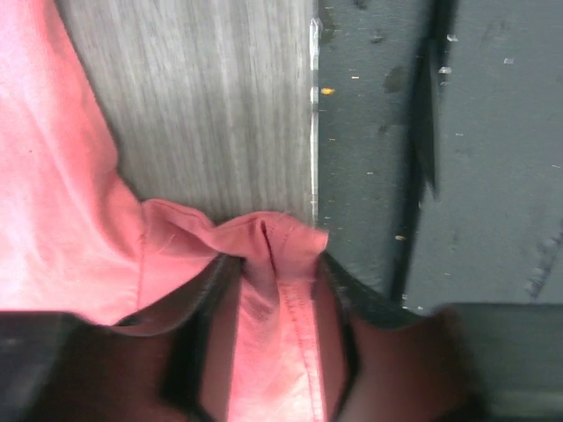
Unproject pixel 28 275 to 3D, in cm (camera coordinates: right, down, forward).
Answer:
(-11.3, 2.8, 15.1)

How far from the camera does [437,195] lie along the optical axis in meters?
0.12

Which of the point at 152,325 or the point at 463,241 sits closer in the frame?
the point at 152,325

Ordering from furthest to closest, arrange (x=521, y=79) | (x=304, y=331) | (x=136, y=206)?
1. (x=304, y=331)
2. (x=136, y=206)
3. (x=521, y=79)

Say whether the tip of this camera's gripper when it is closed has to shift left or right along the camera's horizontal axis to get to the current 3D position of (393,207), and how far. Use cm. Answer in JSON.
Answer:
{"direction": "right", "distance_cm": 5.5}

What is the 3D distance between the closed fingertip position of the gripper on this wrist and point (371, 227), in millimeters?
50

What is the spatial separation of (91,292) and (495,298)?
18.7cm

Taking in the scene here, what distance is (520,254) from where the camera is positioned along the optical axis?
148 millimetres

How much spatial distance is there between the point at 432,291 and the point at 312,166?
0.281 feet

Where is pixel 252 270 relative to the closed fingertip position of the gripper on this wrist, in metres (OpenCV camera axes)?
(-0.009, 0.005, -0.011)

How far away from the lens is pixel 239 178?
13.3 cm

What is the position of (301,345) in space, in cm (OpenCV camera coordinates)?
(0.9, 6.3, 16.4)

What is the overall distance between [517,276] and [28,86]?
20.5 cm

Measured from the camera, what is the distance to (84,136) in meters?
0.12

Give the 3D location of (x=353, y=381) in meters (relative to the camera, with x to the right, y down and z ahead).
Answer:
(0.014, 0.033, 0.068)

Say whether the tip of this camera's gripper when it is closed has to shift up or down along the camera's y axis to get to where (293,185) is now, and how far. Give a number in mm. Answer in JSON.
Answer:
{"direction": "up", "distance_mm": 29}

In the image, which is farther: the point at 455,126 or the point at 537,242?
the point at 537,242

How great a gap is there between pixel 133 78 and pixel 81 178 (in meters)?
0.04

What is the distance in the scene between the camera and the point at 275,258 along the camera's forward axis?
0.14m

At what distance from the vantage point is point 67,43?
4.24 inches

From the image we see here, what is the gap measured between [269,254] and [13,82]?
10.4 cm

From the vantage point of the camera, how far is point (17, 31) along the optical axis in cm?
10.4

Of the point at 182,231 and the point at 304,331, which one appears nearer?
the point at 182,231

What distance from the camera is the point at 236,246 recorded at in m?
0.13

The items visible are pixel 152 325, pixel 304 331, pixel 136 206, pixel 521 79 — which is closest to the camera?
pixel 152 325

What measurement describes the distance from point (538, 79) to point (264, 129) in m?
0.09

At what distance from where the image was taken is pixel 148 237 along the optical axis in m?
0.14
